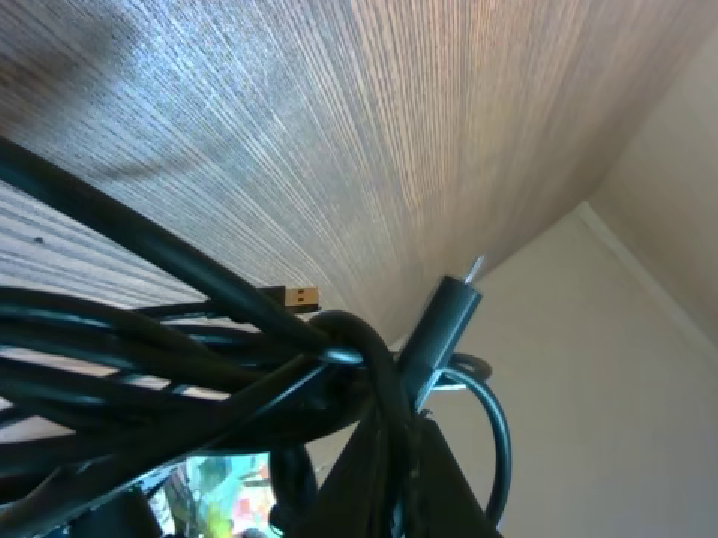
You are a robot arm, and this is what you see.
Find the depth of pixel [573, 514]. (in mm) Return JSON. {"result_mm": 816}
Find the depth of pixel [436, 309]. (in mm) Return JSON. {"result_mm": 100}
Find the depth of pixel [538, 246]. (in mm) Return JSON. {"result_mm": 956}
Find the depth of pixel [441, 465]. (in mm) Return JSON. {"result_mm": 71}
Find the depth of pixel [391, 225]. (in mm) Return JSON. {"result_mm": 404}
Find the depth of pixel [667, 280]. (in mm) Return JSON. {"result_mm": 867}
I'd like the distance from the camera to pixel [486, 183]. (in mm) Return JSON. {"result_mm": 461}
